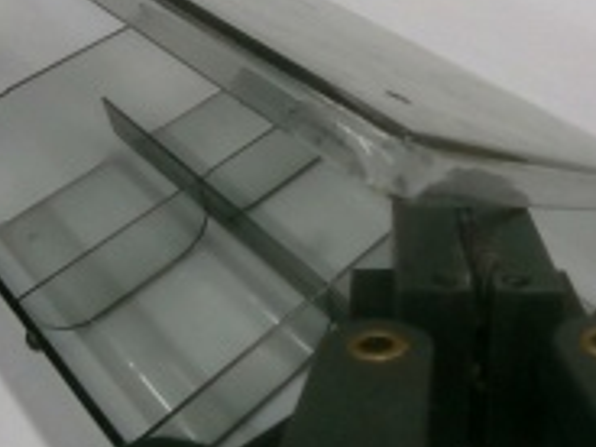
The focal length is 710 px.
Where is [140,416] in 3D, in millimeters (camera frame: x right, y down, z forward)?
(-41, 52, 199)

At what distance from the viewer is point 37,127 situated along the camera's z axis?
0.24 metres

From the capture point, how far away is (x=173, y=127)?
27.4 cm

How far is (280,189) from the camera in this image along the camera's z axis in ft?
0.80

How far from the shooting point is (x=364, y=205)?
0.763 feet

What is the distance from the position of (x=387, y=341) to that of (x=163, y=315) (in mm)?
156

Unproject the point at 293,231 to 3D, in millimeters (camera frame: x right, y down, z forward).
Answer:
(-1, 2, 231)

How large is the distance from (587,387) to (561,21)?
25.7 centimetres

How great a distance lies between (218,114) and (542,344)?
216mm

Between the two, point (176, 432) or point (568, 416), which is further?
point (176, 432)

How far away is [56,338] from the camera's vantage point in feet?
0.72

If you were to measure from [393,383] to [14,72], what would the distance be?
0.963ft

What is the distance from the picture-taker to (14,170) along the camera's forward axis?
0.24m

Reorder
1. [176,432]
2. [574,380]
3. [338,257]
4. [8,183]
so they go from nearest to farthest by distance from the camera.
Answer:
[574,380]
[176,432]
[338,257]
[8,183]

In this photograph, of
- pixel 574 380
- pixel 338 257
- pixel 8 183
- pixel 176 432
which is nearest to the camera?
pixel 574 380

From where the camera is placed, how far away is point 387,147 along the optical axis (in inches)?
3.13

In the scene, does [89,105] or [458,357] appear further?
[89,105]

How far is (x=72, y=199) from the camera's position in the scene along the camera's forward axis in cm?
25.7

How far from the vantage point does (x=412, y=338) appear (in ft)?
0.23

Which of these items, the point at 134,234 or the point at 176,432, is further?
the point at 134,234

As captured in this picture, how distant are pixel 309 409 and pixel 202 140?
0.21 m

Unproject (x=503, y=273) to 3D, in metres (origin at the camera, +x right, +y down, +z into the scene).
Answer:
(0.023, 0.006, 0.077)

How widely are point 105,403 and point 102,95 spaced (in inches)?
4.13
